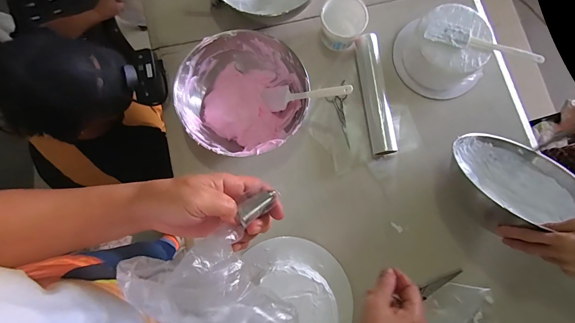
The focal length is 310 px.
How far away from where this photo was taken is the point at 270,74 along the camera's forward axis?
2.085 ft

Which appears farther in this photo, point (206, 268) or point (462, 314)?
point (462, 314)

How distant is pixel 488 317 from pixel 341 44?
23.76 inches

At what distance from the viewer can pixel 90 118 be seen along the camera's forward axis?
58.7 centimetres

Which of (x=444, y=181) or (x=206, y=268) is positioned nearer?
(x=206, y=268)

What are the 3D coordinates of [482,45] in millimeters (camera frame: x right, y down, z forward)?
(378, -226, 594)

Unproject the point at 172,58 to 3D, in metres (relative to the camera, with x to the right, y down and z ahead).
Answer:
(-0.252, -0.225, 0.668)

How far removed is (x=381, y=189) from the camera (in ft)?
2.065

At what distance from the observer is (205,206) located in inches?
11.53

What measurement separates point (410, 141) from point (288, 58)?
12.02 inches

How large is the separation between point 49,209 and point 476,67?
709 millimetres

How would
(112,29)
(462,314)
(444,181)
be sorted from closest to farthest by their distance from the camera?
(462,314) < (444,181) < (112,29)

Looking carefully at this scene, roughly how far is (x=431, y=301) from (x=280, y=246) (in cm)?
30.7

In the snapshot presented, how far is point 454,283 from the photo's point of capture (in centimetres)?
59.2

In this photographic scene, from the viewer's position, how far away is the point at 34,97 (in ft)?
1.683

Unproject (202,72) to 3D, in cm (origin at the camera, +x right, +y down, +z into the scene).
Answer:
(-17.0, -17.7, 60.8)

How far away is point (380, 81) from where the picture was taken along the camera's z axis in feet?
2.086

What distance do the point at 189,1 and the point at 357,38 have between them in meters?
0.377

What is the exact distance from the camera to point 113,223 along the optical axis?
0.316 metres

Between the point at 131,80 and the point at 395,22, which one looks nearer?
the point at 131,80

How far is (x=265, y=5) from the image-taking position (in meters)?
0.665

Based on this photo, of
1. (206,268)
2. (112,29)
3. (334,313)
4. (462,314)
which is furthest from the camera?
(112,29)

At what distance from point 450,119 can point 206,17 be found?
1.886ft
